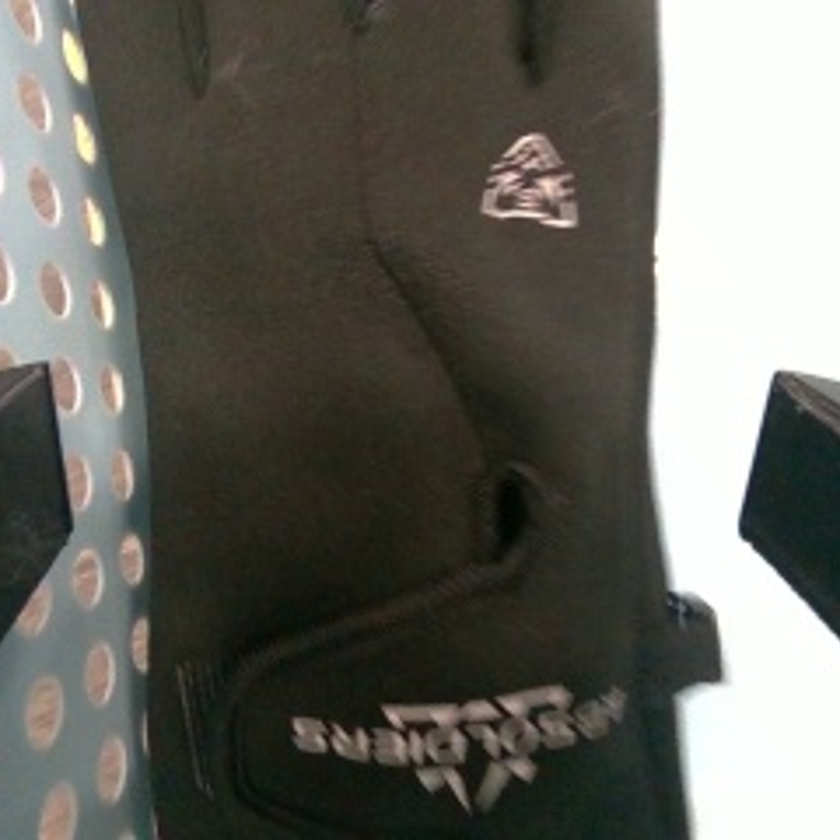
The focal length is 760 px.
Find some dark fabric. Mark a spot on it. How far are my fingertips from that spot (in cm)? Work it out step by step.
Where the fingertips would meet: at (425, 433), depth ≈ 11.2 cm
Dark fabric: at (411, 691), depth ≈ 10.9 cm
Forward = object depth - fingertip depth = 10.9 - 11.2 = -0.3 cm
Right of the fingertips ≈ -0.2 cm
Down from the fingertips ≈ 3.7 cm
Total distance = sqrt(forward^2 + right^2 + down^2) = sqrt((-0.3)^2 + (-0.2)^2 + 3.7^2) = 3.7 cm
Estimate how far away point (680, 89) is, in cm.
13.7
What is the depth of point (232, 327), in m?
0.11
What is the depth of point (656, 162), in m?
0.12
